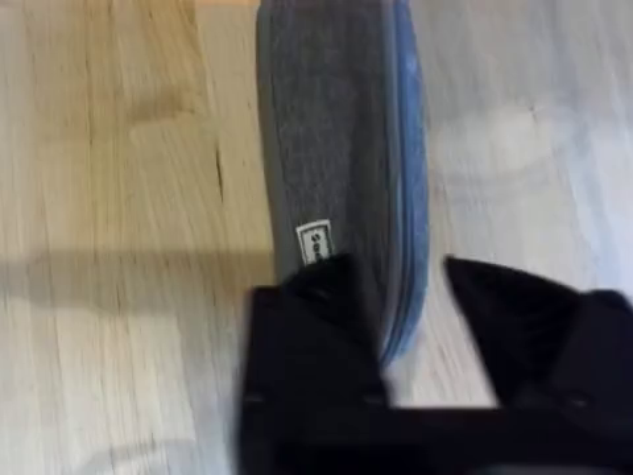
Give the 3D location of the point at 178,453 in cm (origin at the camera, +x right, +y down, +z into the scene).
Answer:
(-7.1, 11.2, 24.5)

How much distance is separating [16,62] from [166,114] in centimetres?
8.3

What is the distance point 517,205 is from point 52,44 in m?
0.295

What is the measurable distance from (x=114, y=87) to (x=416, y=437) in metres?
0.250

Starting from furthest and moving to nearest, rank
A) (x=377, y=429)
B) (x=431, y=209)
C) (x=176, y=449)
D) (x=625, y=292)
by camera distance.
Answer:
(x=625, y=292) → (x=431, y=209) → (x=176, y=449) → (x=377, y=429)

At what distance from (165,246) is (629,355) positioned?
0.695 feet

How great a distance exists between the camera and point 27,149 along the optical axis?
0.249m

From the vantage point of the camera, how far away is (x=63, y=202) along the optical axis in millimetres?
249

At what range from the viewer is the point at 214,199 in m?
0.269

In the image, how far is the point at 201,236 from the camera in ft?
0.866

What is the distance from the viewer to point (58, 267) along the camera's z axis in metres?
0.244

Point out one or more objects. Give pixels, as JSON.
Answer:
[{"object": "bag", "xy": [335, 145]}]

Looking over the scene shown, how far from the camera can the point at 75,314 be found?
0.796ft

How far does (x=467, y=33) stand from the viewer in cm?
32.7

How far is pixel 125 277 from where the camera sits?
25.1 cm

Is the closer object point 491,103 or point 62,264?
point 62,264

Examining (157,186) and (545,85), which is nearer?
(157,186)

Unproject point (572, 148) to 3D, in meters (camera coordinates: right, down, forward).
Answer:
(0.173, -0.060, 0.334)
